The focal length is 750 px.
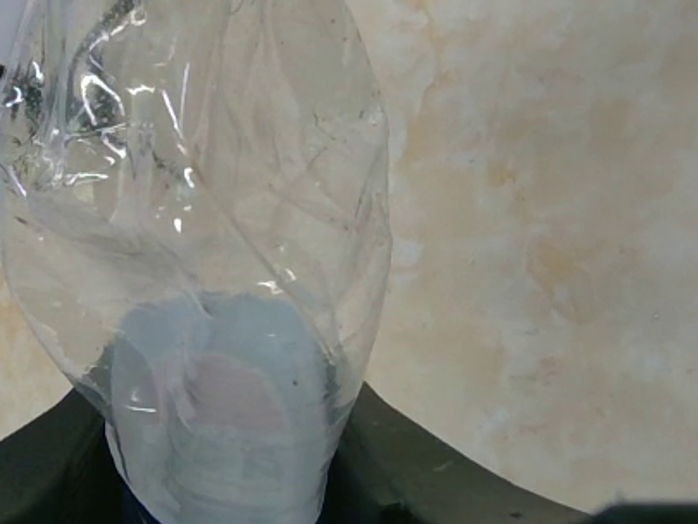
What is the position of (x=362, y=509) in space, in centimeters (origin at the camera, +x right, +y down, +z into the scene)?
(0.1, 3.0, 9.2)

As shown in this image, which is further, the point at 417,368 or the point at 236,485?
the point at 417,368

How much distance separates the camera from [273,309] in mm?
82

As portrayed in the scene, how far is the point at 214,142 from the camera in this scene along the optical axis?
0.267ft

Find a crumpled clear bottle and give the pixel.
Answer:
[197,192]

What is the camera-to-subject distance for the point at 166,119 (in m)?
0.080

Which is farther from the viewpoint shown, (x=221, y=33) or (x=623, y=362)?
(x=623, y=362)

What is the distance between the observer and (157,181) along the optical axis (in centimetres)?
8.0

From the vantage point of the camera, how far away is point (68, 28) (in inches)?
3.21

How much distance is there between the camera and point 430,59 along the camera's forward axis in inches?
14.95

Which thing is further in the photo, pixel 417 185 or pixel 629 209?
pixel 417 185

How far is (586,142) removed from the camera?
326mm

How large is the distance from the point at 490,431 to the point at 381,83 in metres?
0.182

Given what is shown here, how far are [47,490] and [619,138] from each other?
0.291 meters

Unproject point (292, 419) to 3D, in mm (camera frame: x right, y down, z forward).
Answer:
(-6, 17, 82)

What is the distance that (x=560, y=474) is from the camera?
0.304 metres

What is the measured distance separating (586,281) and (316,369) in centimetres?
25.0

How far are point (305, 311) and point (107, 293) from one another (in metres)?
0.022
